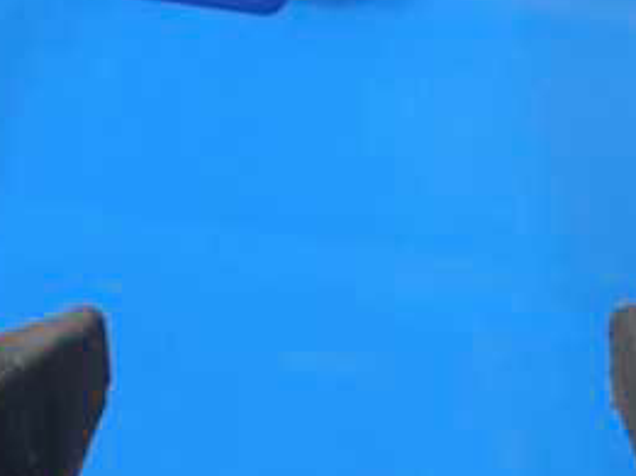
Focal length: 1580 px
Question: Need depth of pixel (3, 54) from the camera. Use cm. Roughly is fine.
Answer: 64 cm

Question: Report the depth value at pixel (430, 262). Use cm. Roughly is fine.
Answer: 59 cm

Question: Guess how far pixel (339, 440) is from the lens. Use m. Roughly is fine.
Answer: 0.51 m

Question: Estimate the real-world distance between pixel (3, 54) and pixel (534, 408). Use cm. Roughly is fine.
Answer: 26 cm

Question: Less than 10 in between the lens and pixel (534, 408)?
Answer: no

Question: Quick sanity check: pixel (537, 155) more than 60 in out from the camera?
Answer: no

